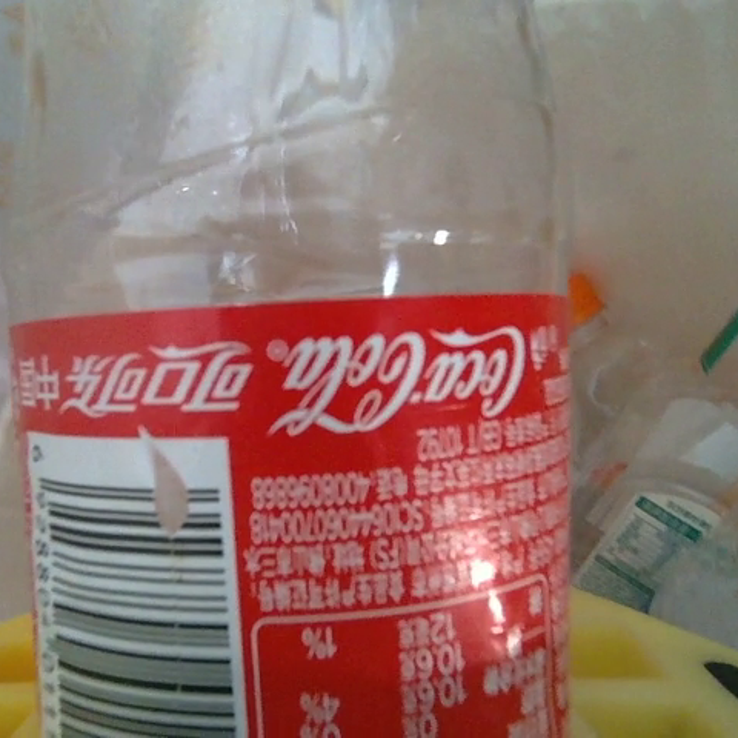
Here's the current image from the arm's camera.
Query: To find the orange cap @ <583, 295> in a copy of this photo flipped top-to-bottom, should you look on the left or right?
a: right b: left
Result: a
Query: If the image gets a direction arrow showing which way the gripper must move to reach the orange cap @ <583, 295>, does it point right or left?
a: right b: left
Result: a
